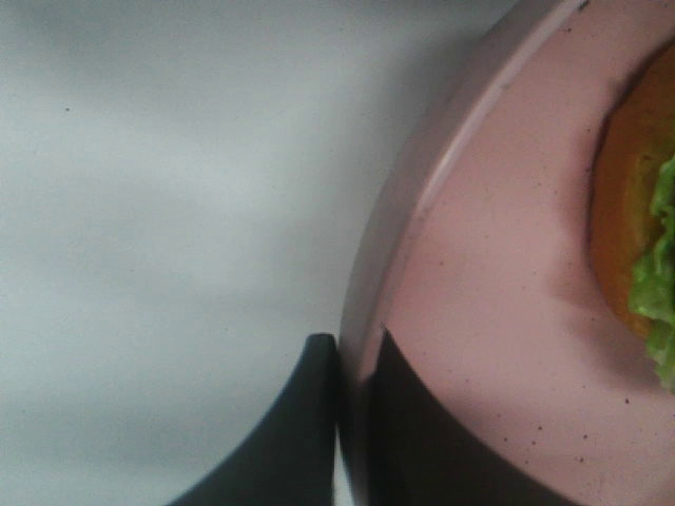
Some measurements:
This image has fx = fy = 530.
From where the picture was taken, the spot at (450, 247) is about 125 millimetres away.
Of the spot at (149, 64) and the spot at (388, 438), the lower depth value goes to the spot at (388, 438).
Between the spot at (547, 218) and the spot at (509, 67), the object deeper in the scene is the spot at (547, 218).
Between the spot at (600, 16) and the spot at (259, 328), the one more in the foreground is the spot at (600, 16).
Measured in 3D, the distance from the spot at (149, 64) to the spot at (547, 218) is 128 millimetres.
distance from the spot at (388, 438) to the spot at (509, 67) is roughly 60 millimetres
